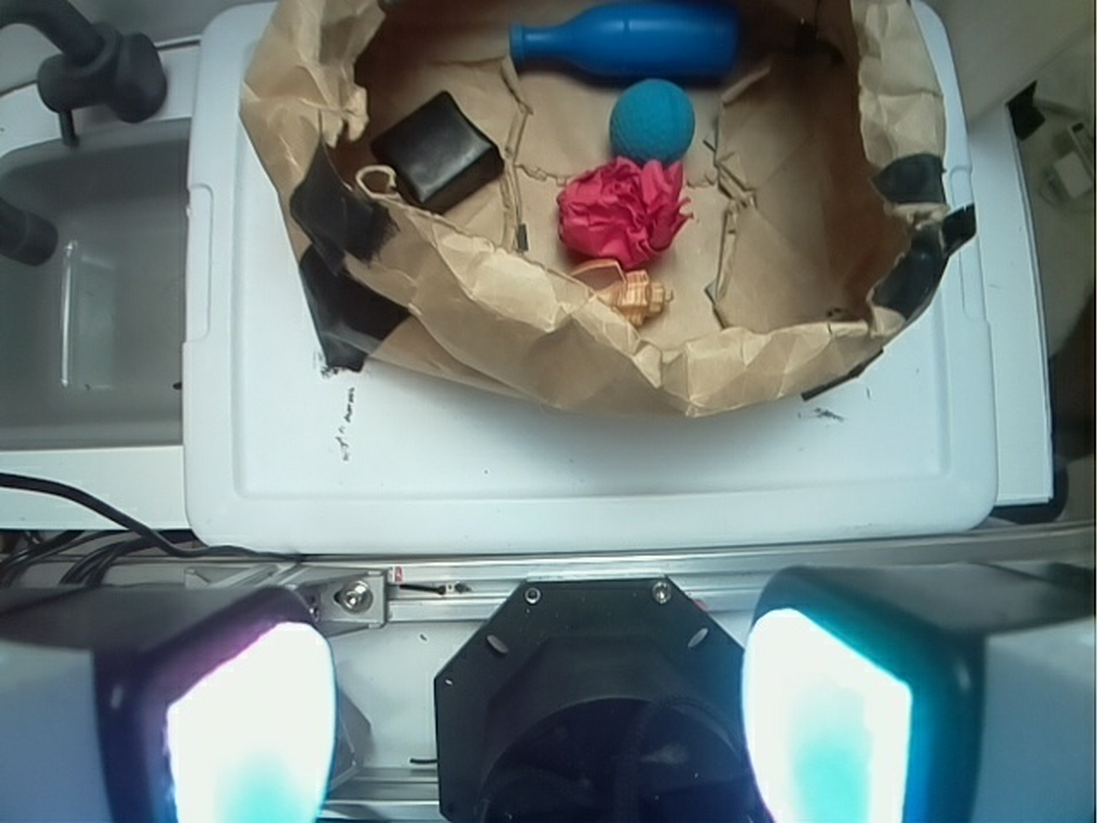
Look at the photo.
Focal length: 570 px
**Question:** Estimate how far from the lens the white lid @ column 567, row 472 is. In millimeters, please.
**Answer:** 275 millimeters.

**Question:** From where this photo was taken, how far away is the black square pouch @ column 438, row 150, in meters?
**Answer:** 0.261 meters.

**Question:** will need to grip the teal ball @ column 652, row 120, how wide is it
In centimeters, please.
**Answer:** 3.8 centimeters.

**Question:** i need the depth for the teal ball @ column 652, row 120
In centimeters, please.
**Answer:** 24.7 centimeters.

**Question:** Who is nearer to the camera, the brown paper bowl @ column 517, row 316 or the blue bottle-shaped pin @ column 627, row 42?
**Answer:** The brown paper bowl.

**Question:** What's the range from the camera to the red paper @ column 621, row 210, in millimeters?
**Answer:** 252 millimeters.

